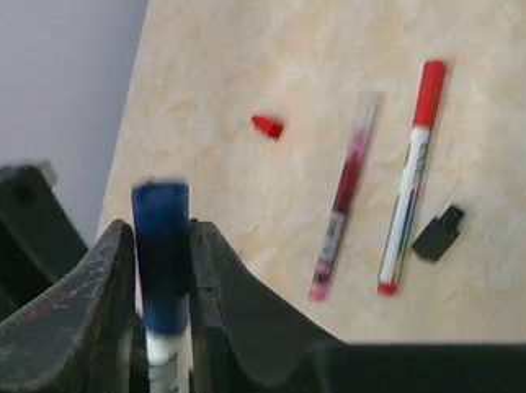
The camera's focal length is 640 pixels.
Rotate the picture 90 degrees clockwise. Does the red cap at (x=267, y=126) end up below or above the red-capped pen at (x=409, y=176)? -> Above
Is the gripper's left side, from the camera's view, the side facing the pinkish pen at (x=345, y=196)? -> No
Which direction, right or left as seen in the image, should the red cap at (x=267, y=126) be nudged to get it closer to the black cap at (x=438, y=234)? -> Right
Leaving out the nearer of the black cap at (x=438, y=234) and the red cap at (x=267, y=126) to the camera, is the black cap at (x=438, y=234) the one left? -> No
Measuring x from the photo's centre, increasing to the right, is the black cap at (x=438, y=234)'s horizontal error negative or positive? -> Positive
In a depth visualization where nearer surfaces are drawn brighter, which would appear brighter, the black cap at (x=438, y=234) or the red cap at (x=267, y=126)? -> The black cap
